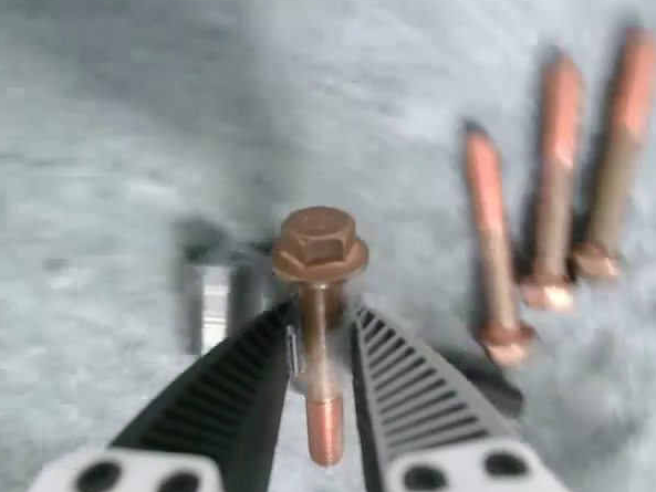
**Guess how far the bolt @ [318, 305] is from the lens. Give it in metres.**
Roughly 0.116m.

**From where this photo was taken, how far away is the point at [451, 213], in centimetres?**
I'd say 16.1cm.

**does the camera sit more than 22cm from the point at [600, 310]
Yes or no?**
no

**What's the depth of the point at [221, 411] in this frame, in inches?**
3.6in, roughly.

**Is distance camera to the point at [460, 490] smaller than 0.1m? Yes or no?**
yes

